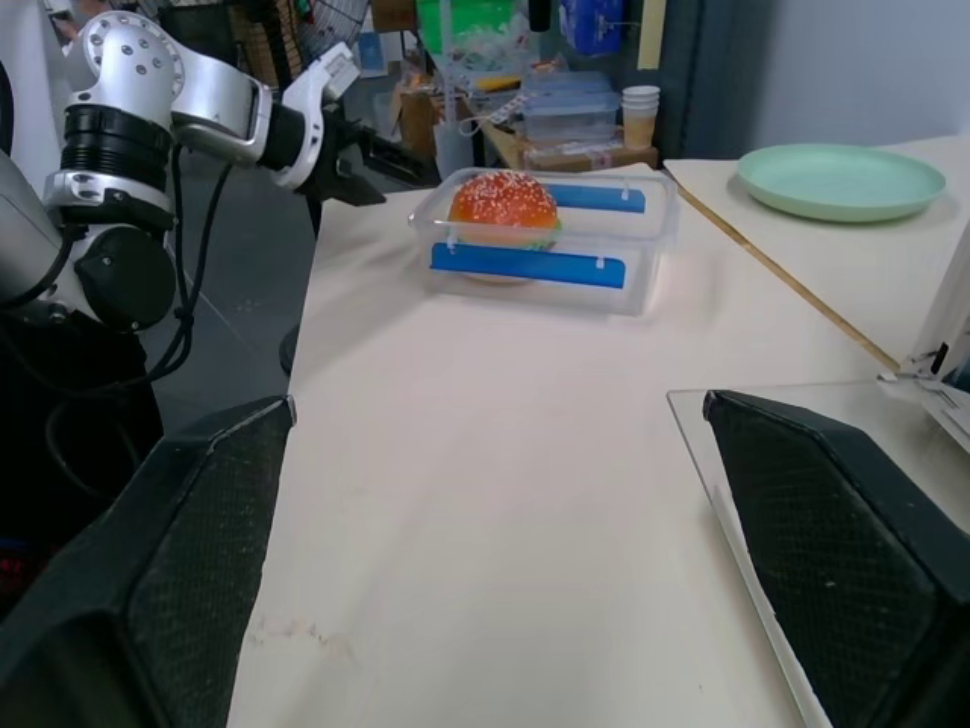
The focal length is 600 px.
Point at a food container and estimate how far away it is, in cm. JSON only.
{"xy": [594, 264], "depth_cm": 42.3}
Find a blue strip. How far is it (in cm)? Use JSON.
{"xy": [466, 258], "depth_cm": 44.9}
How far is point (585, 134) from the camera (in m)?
1.143
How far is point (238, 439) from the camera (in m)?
0.077
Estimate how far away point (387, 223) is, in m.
0.604
